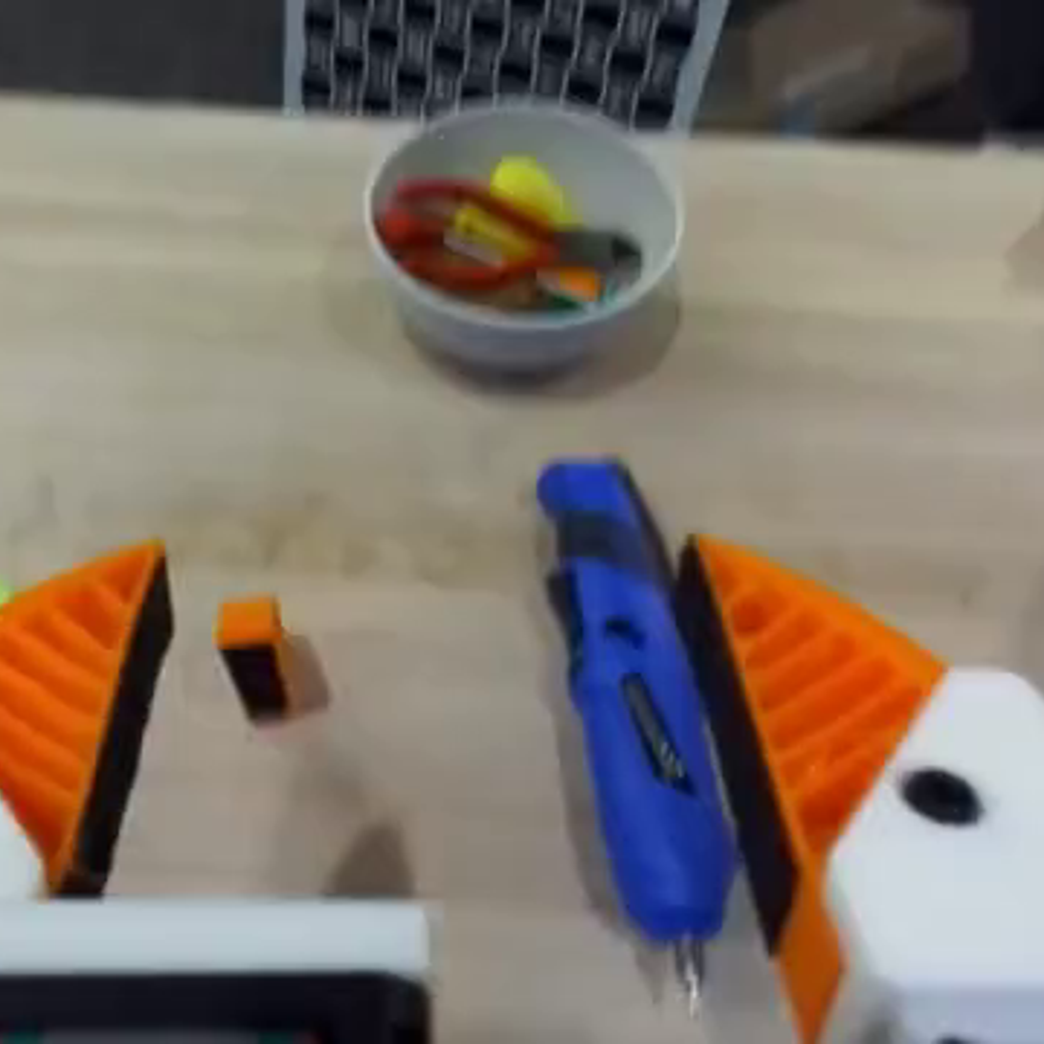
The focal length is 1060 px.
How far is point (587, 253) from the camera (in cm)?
52.2
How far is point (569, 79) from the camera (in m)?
1.356
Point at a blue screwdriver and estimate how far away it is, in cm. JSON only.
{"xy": [671, 845], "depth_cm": 37.6}
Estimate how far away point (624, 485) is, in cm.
46.4
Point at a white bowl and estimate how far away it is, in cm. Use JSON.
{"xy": [619, 189], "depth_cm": 53.5}
